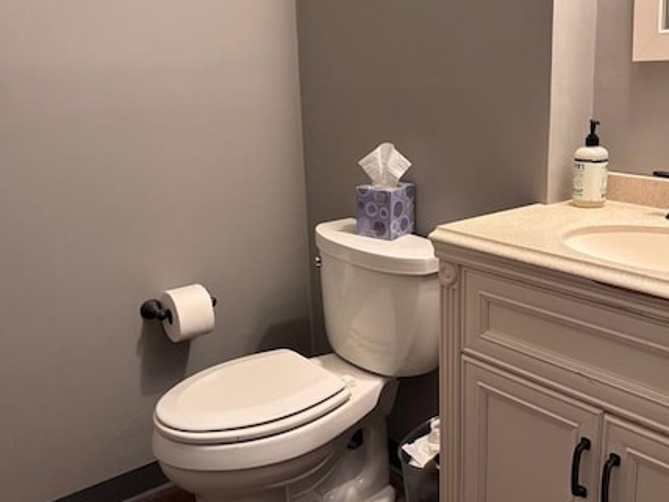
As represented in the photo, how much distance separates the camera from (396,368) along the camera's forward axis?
71.8 inches

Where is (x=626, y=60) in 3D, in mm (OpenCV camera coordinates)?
(624, -408, 1592)

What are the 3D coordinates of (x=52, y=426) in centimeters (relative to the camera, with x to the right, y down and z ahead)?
(-73, 45, 193)

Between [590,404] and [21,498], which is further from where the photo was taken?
[21,498]

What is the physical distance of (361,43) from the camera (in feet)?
6.53

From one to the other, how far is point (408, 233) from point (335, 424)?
52cm

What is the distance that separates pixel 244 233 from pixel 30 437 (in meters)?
0.79

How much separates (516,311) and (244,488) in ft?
2.48

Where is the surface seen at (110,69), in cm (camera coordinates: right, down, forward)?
(-56, -45, 186)

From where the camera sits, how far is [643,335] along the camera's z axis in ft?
3.62

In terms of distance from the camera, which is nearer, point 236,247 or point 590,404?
point 590,404

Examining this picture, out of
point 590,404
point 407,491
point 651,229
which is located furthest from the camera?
point 407,491

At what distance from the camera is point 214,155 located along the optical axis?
2.09 m

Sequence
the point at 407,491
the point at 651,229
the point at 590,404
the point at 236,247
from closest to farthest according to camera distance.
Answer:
the point at 590,404 → the point at 651,229 → the point at 407,491 → the point at 236,247

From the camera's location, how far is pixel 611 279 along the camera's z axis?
1112 mm

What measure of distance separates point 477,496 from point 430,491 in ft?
0.78

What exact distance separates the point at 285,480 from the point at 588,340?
811 mm

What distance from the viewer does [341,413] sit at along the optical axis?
1.73 m

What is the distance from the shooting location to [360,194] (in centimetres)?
190

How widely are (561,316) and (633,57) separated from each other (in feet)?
2.17

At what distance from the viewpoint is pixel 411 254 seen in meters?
1.73

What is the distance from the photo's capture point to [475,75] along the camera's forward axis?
5.67 ft

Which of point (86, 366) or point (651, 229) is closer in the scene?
point (651, 229)
